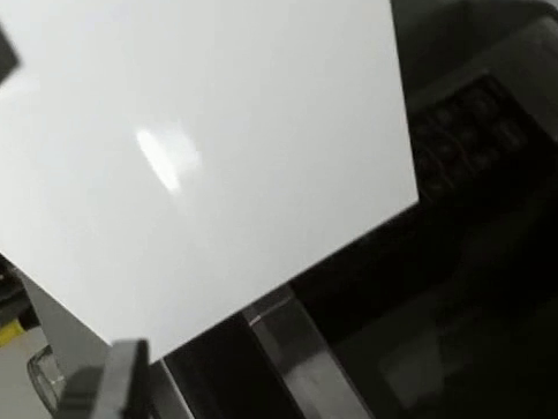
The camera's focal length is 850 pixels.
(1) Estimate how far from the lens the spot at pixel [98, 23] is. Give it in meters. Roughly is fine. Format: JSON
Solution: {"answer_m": 0.29}
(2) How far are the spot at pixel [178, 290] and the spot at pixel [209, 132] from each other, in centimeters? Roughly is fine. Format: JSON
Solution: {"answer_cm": 11}
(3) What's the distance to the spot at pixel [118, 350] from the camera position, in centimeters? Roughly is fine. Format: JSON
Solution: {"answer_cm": 15}
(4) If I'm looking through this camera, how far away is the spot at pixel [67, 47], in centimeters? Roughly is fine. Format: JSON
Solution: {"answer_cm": 29}
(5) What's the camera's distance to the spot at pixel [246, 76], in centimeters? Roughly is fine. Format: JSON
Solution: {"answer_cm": 35}
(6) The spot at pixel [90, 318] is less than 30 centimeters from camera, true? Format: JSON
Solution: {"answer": false}
